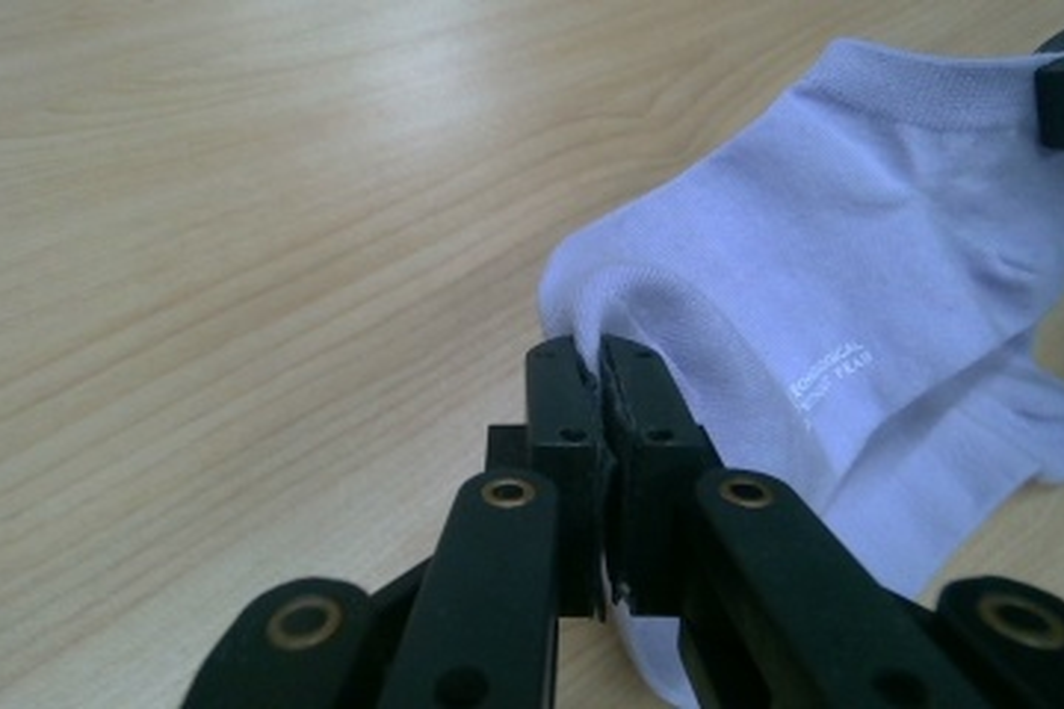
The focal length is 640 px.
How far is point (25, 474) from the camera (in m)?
0.158
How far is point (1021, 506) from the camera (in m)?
0.189
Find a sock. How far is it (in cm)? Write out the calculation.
Pixel: (849, 255)
Endpoints: (745, 133), (951, 373)
Size in pixels = √((951 - 745)² + (373 - 133)²) = 316 px
Real size ≈ 7.9 cm
Distance from the camera = focal length · real size / size in pixels = 640 · 7.9 / 316 = 16.0 cm
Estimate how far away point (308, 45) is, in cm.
26.0
